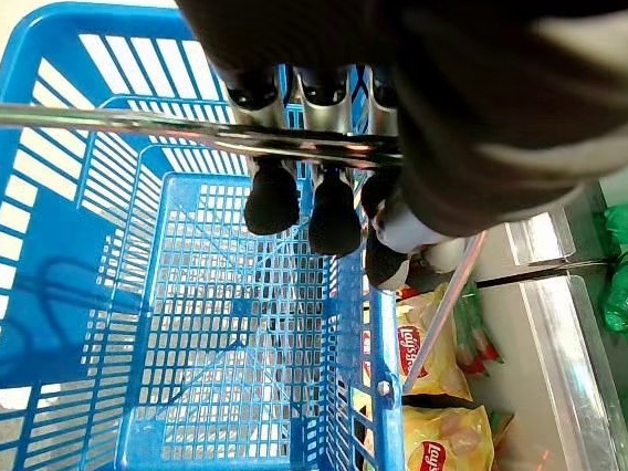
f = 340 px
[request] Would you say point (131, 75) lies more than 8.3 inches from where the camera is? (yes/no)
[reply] Yes.
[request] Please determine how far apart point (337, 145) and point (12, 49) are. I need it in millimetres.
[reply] 261 millimetres.
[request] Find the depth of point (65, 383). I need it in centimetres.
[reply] 28.5 centimetres.
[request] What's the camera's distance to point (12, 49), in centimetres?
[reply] 24.6 centimetres.
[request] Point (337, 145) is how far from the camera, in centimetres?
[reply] 11.5 centimetres.
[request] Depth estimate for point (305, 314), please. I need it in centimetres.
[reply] 41.2 centimetres.
